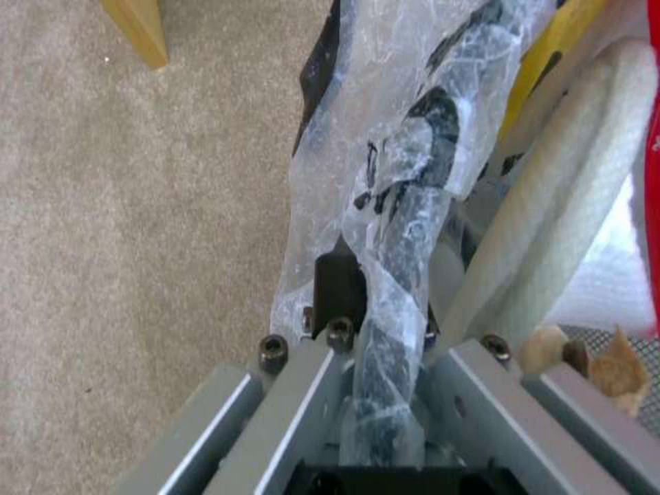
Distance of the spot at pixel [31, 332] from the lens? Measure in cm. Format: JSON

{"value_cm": 40.6}

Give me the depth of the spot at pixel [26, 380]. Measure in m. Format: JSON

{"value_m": 0.396}

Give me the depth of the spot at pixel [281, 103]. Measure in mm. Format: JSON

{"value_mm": 417}

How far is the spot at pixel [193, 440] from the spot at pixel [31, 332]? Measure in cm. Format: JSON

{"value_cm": 47.8}

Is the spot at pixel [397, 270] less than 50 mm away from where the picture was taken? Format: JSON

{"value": false}

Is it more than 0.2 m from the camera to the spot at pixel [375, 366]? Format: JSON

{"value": false}

